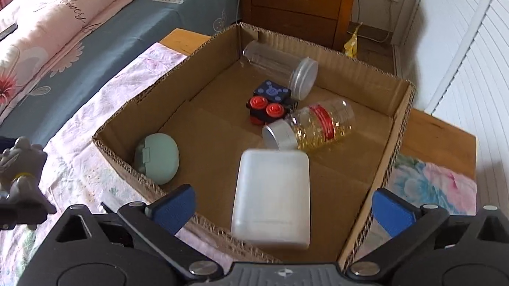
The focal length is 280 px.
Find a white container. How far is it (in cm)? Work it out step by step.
Pixel: (272, 192)
Opposite edges: (235, 196), (309, 200)
Size in pixels = √((309 - 235)² + (200 - 196)²) = 74 px
Real size ≈ 6.2 cm
Depth = focal length × real size / size in pixels = 280 × 6.2 / 74 = 23.5 cm
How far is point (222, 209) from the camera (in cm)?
25.0
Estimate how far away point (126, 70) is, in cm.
39.4
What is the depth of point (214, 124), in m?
0.311
